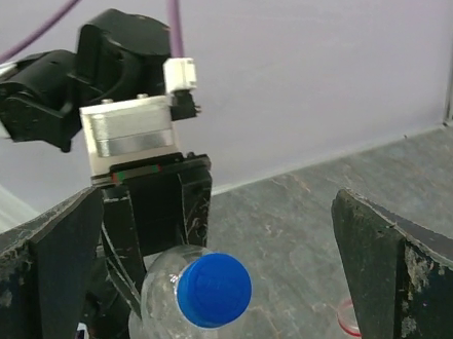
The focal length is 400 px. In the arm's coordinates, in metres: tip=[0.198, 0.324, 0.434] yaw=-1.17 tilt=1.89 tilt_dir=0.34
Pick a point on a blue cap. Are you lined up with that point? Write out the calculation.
Blue cap: pixel (214, 294)
Spot straight below the gripper: (236, 280)
Offset right in the image: about -0.010 m
Offset up in the image: about -0.004 m
Image right, in the arm's axes = (cos(yaw), sin(yaw)) = (cos(-1.17), sin(-1.17)) = (0.390, -0.921)
Image up, in the arm's axes = (-sin(yaw), cos(yaw)) = (0.921, 0.390)
Move = offset right * image right + offset up * image up = -0.010 * (0.390, -0.921) + (-0.004) * (0.921, 0.390) = (-0.008, 0.008) m
Target = tip + move = (0.198, 0.324) + (-0.008, 0.008) = (0.190, 0.332) m
Length of the move = sqrt((-0.008)^2 + 0.008^2) = 0.011 m
Lined up (within 0.02 m)? 0.011 < 0.02, so yes
